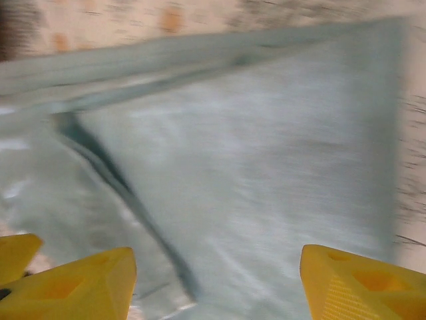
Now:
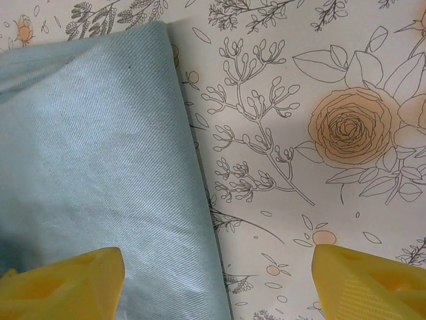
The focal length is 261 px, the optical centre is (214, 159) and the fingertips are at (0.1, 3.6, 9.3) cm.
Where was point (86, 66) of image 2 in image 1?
[301, 64]
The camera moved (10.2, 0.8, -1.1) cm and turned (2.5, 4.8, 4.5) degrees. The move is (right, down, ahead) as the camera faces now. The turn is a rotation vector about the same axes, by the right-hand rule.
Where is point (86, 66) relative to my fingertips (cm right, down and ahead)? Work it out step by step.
Same point in image 1: (301, 64)
Lens distortion: small
Without the rotation = (301, 64) rotated by (-2.5, -4.8, -4.5) degrees = (269, 73)
Disparity in x = 269 - 86 = 183 px
Pixels from centre = 269 - 214 = 55 px
Depth = (focal length * move right - pixels from centre * move ahead) / disparity = (261 * 10.2 - 55 * (-1.1)) / 183 = (2662.2 - (-60.5)) / 183 = 2722.7 / 183 = 14.9 cm
Right of the camera = (x - centre x) * depth / focal length = (86 - 214) * 14.9 / 261 = -7.3 cm
Down from the camera = (y - centre y) * depth / focal length = (66 - 159) * 14.9 / 261 = -5.3 cm
From the fingertips = (right, down, depth) - fingertips = (-7.3, -5.3, 14.9) - (0.1, 3.6, 9.3) = (-7.4, -8.9, 5.6) cm
Between the fingers? no
